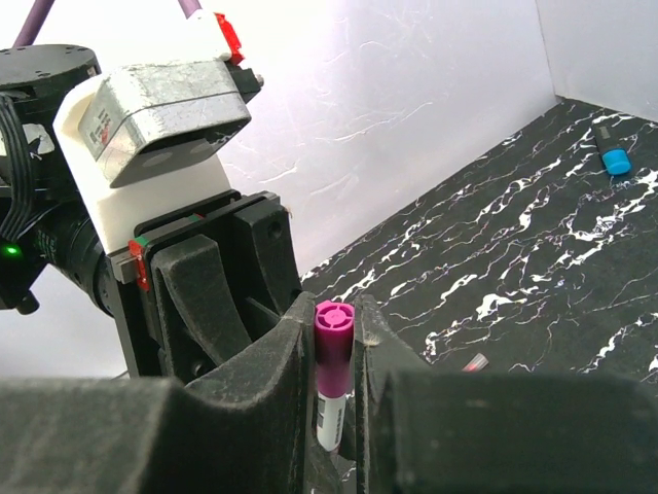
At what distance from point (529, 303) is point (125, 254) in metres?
0.432

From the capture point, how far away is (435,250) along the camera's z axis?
1.990 feet

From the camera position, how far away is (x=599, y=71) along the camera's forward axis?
0.629 metres

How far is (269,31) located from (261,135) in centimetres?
13.5

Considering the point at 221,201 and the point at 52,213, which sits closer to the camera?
the point at 221,201

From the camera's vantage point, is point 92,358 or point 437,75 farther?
point 92,358

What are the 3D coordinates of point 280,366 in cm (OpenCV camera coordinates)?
(-0.9, 2.3, 8.5)

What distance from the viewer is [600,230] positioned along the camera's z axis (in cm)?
49.5

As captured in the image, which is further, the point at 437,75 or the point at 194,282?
the point at 437,75

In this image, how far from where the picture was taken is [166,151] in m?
0.145

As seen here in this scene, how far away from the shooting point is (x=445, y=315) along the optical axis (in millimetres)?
521

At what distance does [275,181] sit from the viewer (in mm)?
678

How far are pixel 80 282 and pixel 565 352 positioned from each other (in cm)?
41.0

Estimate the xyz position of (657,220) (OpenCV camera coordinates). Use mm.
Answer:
(365, -29, 467)

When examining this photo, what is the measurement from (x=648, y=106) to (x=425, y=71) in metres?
0.313

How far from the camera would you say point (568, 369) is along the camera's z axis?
0.403 m

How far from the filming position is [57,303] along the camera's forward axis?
0.675 metres

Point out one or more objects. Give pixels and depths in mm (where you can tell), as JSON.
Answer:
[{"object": "pale pink cap", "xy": [476, 362]}, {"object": "magenta cap", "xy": [332, 350], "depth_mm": 130}]
